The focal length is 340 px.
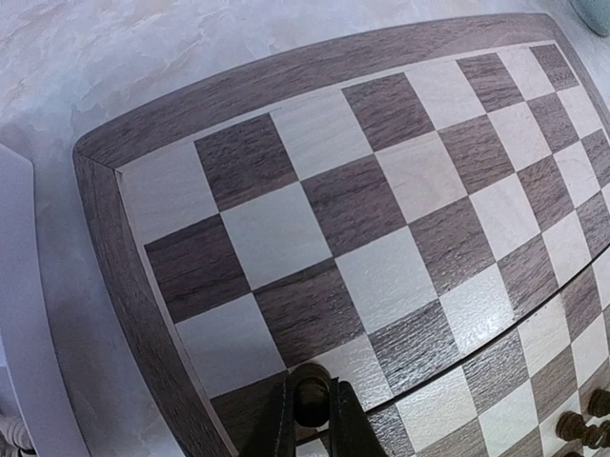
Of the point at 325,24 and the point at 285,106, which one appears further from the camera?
the point at 325,24

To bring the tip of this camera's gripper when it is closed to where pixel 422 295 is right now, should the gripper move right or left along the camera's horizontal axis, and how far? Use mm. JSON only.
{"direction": "right", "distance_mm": 42}

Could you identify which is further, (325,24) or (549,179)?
(325,24)

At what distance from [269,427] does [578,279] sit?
0.503ft

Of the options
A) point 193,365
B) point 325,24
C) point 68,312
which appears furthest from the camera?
point 325,24

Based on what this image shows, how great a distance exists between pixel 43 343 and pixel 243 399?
108 mm

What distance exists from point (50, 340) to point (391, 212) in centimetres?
16.7

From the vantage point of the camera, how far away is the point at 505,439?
11.3 cm

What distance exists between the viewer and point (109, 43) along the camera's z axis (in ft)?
0.48

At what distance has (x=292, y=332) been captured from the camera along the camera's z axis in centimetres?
11.3

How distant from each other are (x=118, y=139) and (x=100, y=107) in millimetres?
48

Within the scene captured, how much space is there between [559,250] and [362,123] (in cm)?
10.9

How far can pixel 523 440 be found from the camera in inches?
4.48

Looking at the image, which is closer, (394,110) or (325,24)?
(394,110)

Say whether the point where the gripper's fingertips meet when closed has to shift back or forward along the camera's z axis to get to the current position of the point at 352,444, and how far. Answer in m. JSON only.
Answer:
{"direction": "back", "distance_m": 0.033}

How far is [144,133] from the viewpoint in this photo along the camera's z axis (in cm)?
11.8

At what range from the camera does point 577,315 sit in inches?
4.85

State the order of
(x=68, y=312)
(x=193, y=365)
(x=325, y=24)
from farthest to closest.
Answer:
(x=325, y=24) → (x=68, y=312) → (x=193, y=365)

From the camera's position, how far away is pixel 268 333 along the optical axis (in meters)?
0.11

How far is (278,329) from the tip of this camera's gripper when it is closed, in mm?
26

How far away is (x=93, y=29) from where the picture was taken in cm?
14.8

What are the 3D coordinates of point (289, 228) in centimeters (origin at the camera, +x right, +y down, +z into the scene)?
(-0.6, 0.0, 11.7)

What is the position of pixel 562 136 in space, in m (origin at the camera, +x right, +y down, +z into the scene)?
(0.134, -0.048, 0.136)

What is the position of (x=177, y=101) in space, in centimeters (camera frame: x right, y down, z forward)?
(-5.1, -5.1, 12.1)

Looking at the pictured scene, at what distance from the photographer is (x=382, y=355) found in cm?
11.4

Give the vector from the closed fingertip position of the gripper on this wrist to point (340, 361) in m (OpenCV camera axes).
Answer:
(0.011, -0.004, 0.018)

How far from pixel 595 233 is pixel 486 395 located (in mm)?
102
